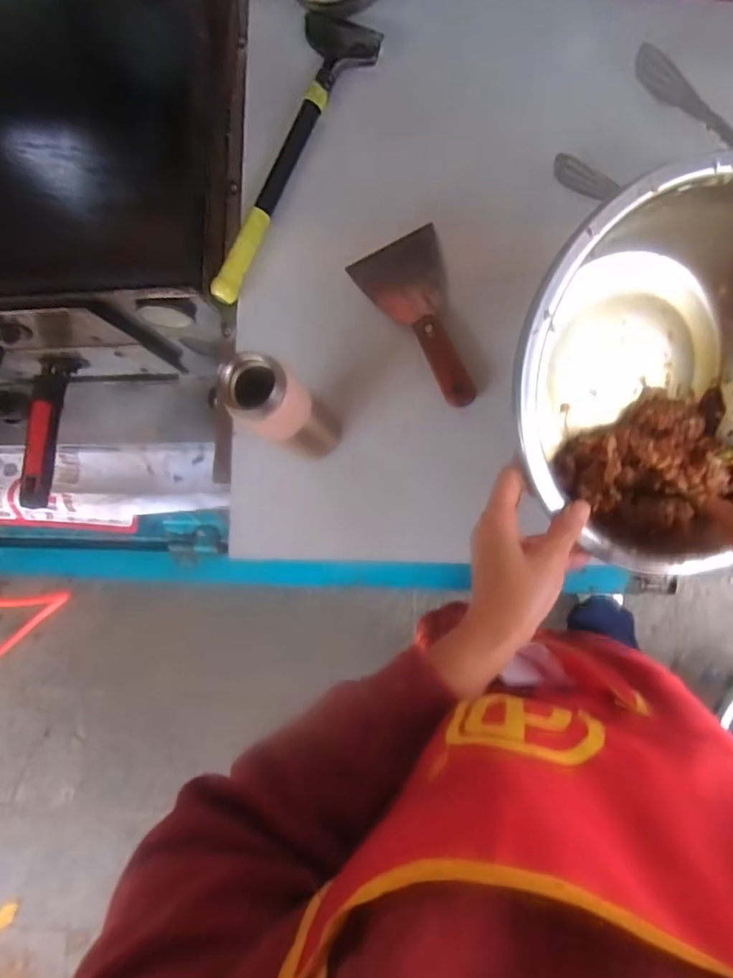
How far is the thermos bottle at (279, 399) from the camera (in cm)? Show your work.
Edges: (228, 362), (328, 454)
Real size ≈ 12.0 cm
Size in pixels = √((328 - 228)² + (454 - 362)²) = 136 px
Focal length ≈ 570 px
Depth = focal length · real size / size in pixels = 570 · 12.0 / 136 = 50.3 cm
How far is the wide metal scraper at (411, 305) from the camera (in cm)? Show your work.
Edges: (387, 245), (471, 404)
Real size ≈ 17.7 cm
Size in pixels = √((471 - 387)² + (404 - 245)²) = 180 px
Depth = focal length · real size / size in pixels = 570 · 17.7 / 180 = 56.0 cm
